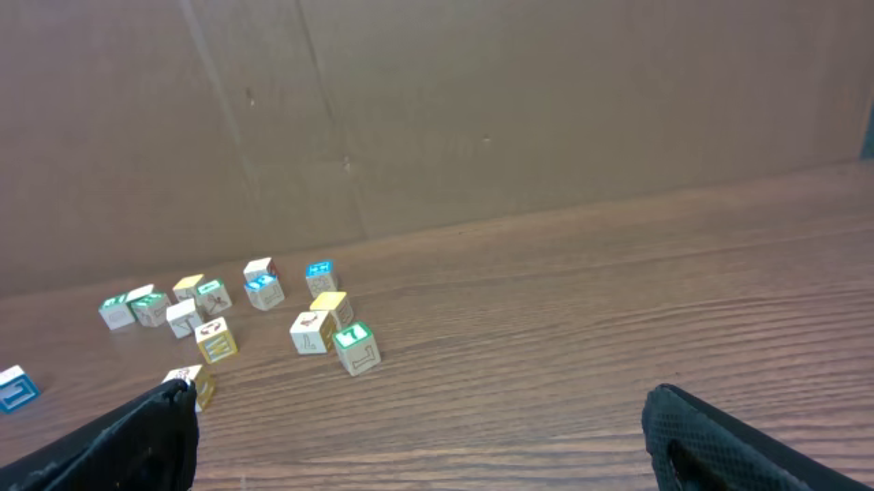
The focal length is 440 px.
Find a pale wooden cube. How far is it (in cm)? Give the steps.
Position in the image: (314, 328)
Endpoints: (312, 311), (312, 353)
Apparent size = 353 - 311 = 42 px
Physical size ≈ 4.0 cm
Depth = focal length × physical size / apparent size = 440 × 4.0 / 42 = 41.9 cm
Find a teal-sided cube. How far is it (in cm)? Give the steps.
Position in the image: (353, 340)
Endpoints: (347, 329), (366, 368)
Apparent size = √((366 - 347)² + (368 - 329)²) = 43 px
Physical size ≈ 3.8 cm
Depth = focal length × physical size / apparent size = 440 × 3.8 / 43 = 38.9 cm
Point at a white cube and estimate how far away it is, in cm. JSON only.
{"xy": [183, 314], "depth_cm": 49.6}
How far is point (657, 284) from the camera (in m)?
0.420
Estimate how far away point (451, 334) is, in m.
0.413
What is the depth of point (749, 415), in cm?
27.9
